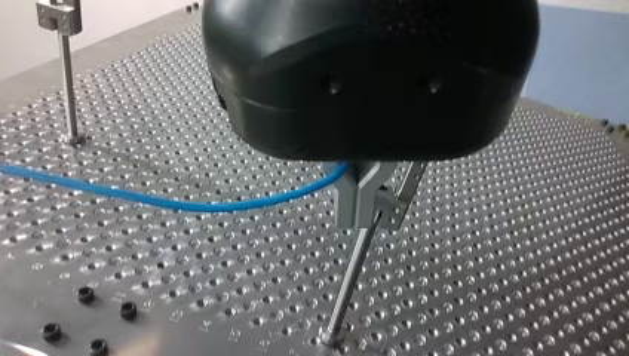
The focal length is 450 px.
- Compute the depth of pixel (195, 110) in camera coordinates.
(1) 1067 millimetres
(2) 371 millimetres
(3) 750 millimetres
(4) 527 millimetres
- 4
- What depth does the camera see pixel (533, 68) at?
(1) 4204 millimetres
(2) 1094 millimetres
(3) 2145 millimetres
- 2
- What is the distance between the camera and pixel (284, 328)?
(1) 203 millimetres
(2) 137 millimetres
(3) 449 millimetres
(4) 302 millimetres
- 4
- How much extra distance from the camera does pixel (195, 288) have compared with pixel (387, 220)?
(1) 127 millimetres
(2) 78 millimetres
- 2
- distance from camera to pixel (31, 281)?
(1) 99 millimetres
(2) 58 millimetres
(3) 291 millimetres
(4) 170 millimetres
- 3
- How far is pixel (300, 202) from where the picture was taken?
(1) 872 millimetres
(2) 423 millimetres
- 2
